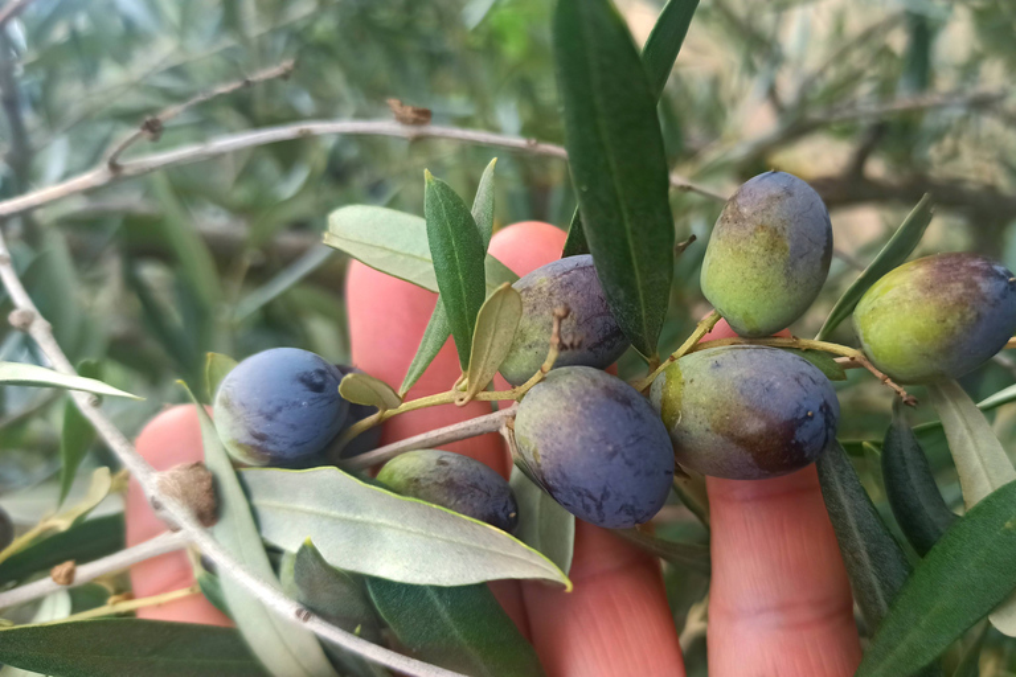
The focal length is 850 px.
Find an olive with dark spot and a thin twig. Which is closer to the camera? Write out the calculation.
Olive with dark spot: pixel (746, 411), depth ≈ 9.3 cm
Thin twig: pixel (176, 110), depth ≈ 12.8 cm
Comparison: 9.3 < 12.8
Closer: olive with dark spot
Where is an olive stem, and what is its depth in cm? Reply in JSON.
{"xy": [431, 439], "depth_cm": 11.2}
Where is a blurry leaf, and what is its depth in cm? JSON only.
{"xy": [385, 532], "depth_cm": 10.1}
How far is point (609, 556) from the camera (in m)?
0.138
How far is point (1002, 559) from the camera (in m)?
0.094
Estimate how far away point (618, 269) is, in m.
0.091
